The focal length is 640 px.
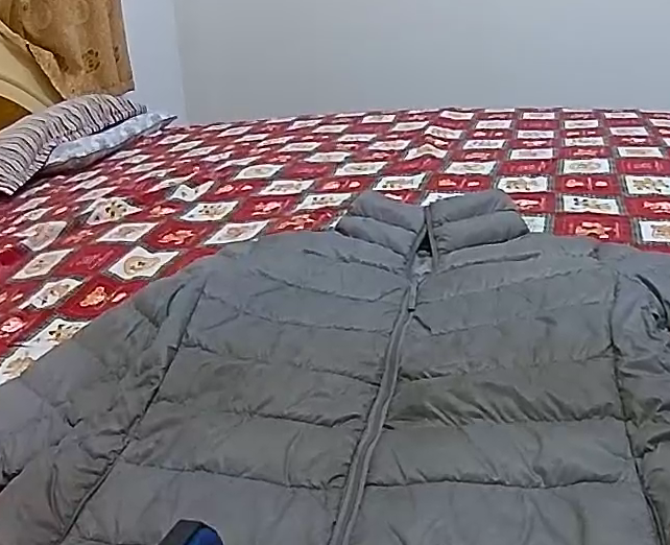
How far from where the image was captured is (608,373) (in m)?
0.387

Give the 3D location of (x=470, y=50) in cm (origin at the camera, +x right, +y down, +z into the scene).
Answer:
(46.4, -82.6, 225.0)

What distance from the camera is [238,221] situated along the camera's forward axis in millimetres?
922

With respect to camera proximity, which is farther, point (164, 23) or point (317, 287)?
point (164, 23)

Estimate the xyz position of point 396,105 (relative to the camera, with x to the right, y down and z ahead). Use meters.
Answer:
(0.214, -0.637, 2.410)

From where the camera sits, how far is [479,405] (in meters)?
0.394

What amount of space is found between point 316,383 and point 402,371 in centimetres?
6.2

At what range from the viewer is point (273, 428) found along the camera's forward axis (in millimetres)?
411

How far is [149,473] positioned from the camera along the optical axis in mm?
385

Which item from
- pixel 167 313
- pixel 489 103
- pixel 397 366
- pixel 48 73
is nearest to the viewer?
pixel 397 366

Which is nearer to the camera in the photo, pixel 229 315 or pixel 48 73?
pixel 229 315

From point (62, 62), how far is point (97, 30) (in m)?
0.190

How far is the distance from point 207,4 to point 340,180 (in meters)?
1.822

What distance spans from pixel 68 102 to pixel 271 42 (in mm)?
1049

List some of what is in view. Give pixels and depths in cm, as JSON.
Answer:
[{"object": "grey puffer jacket", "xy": [421, 489], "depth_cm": 34.1}]

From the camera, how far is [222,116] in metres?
2.649

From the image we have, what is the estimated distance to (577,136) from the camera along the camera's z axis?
1.158 metres

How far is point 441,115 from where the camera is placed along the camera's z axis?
145.3 cm
